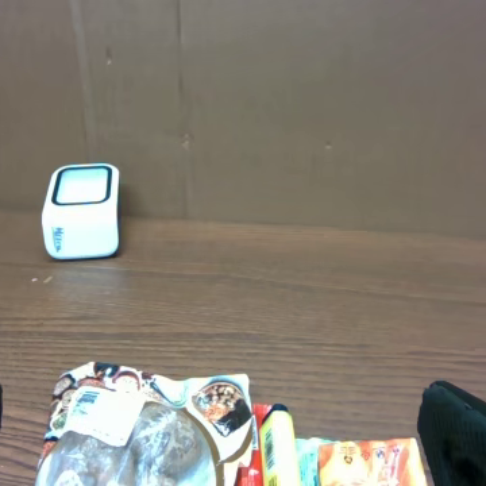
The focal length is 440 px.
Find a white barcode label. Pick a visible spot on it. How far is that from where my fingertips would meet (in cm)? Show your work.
Where the fingertips would meet: pixel (211, 402), depth ≈ 9.5 cm
White barcode label: pixel (103, 409), depth ≈ 28.5 cm
Ahead = object depth - fingertip depth = 28.5 - 9.5 = 19.0 cm
Right of the fingertips ≈ -7.1 cm
Down from the fingertips ≈ 7.5 cm
Distance = sqrt(ahead^2 + right^2 + down^2) = sqrt(19.0^2 + (-7.1)^2 + 7.5^2) = 21.6 cm
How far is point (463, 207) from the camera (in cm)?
56.7
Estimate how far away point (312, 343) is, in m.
0.393
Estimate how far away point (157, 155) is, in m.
0.625
